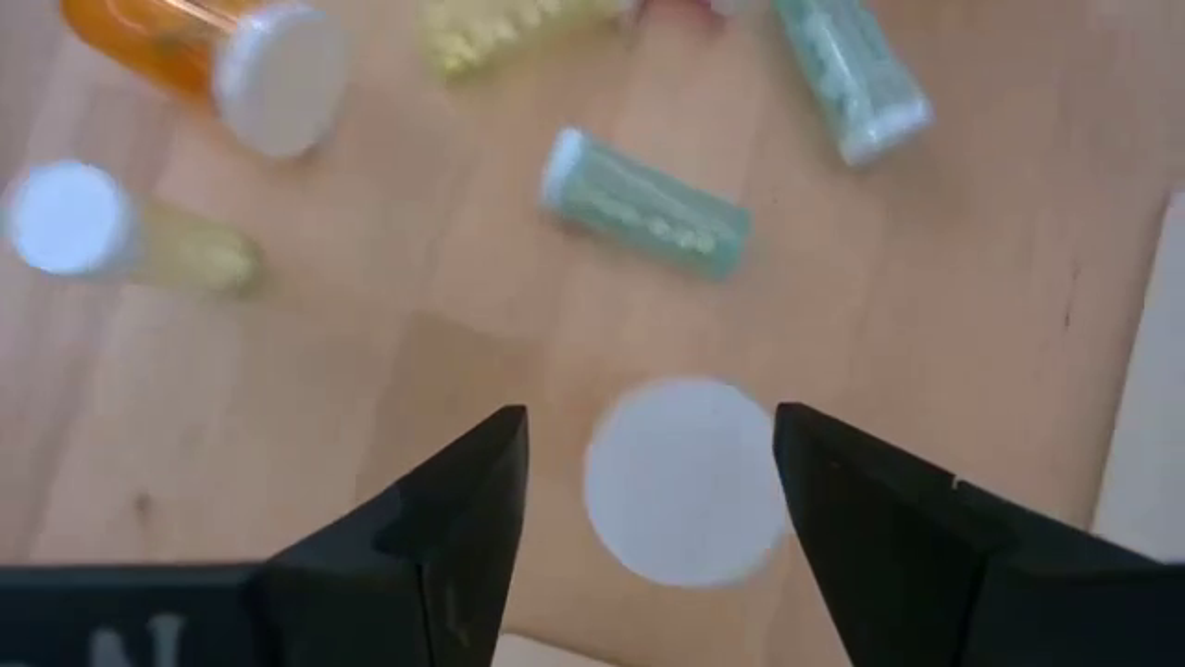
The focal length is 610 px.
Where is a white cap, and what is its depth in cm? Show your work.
Pixel: (680, 484)
Endpoints: (671, 381), (694, 585)
Size in the image = sqrt((694 - 671)^2 + (585 - 381)^2) = 205 px
Physical size ≈ 4.4 cm
Distance from the camera = focal length * physical size / size in the image = 610 * 4.4 / 205 = 13.1 cm
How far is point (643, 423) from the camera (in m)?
0.131
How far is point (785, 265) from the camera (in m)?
0.200
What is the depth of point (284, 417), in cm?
19.3
